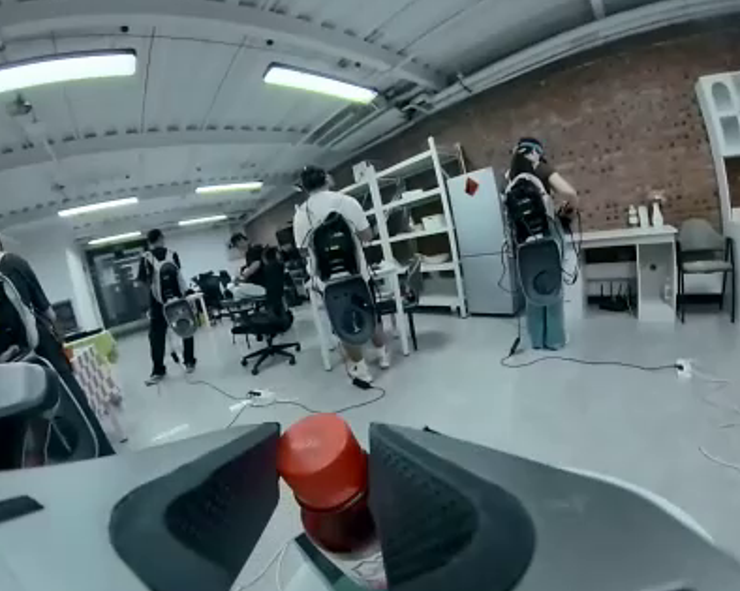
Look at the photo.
checking depth order, the point at (x=397, y=158) or the point at (x=515, y=136) nearer the camera? -> The point at (x=515, y=136).
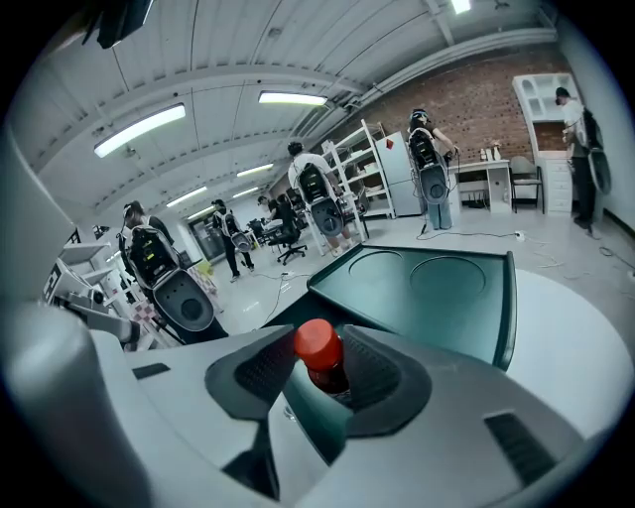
checking depth order, the point at (x=267, y=294) or the point at (x=264, y=148) nearer the camera? -> The point at (x=267, y=294).
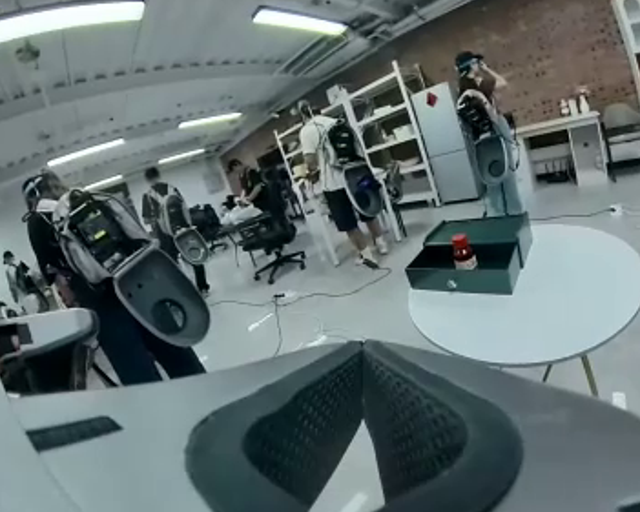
checking depth order, the point at (x=456, y=212) or the point at (x=422, y=179) nearer the camera? -> The point at (x=456, y=212).
